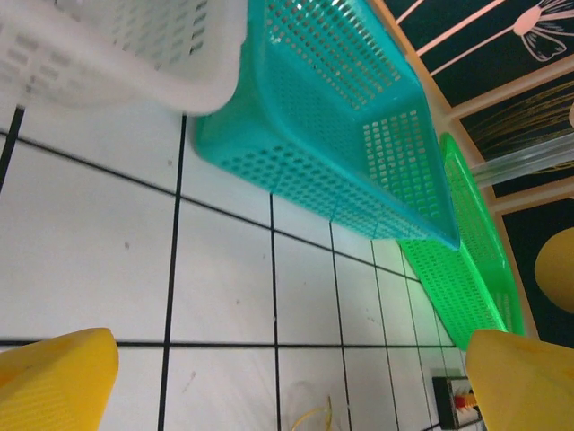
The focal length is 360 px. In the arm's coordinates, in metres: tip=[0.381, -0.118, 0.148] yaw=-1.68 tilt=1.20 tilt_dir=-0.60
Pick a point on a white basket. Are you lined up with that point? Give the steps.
White basket: pixel (76, 53)
Where the gripper would land if lowered vertically: (69, 374)
Error right in the image ≈ -0.063 m
Error up in the image ≈ 0.084 m
Image right, in the arm's axes = (cos(yaw), sin(yaw)) = (cos(-1.68), sin(-1.68)) = (-0.109, -0.994)
Image up, in the arm's axes = (-sin(yaw), cos(yaw)) = (0.994, -0.109)
Move = error right · image right + error up · image up = -0.063 · (-0.109, -0.994) + 0.084 · (0.994, -0.109) = (0.090, 0.053) m
Goal = tip + move = (0.381, -0.118) + (0.090, 0.053) = (0.471, -0.065) m
Distance to move = √(0.090² + 0.053²) = 0.104 m
Lined up (within 0.02 m)? 0.104 ≥ 0.02, so no
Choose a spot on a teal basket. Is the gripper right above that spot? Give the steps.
Teal basket: pixel (326, 126)
Where the gripper would land if lowered vertically: (69, 374)
Error right in the image ≈ 0.228 m
Error up in the image ≈ 0.315 m
Image right, in the arm's axes = (cos(yaw), sin(yaw)) = (cos(-1.68), sin(-1.68)) = (-0.109, -0.994)
Image up, in the arm's axes = (-sin(yaw), cos(yaw)) = (0.994, -0.109)
Move = error right · image right + error up · image up = 0.228 · (-0.109, -0.994) + 0.315 · (0.994, -0.109) = (0.288, -0.261) m
Goal = tip + move = (0.381, -0.118) + (0.288, -0.261) = (0.669, -0.379) m
Distance to move = √(0.288² + (-0.261)²) = 0.389 m
Lined up (within 0.02 m)? 0.389 ≥ 0.02, so no
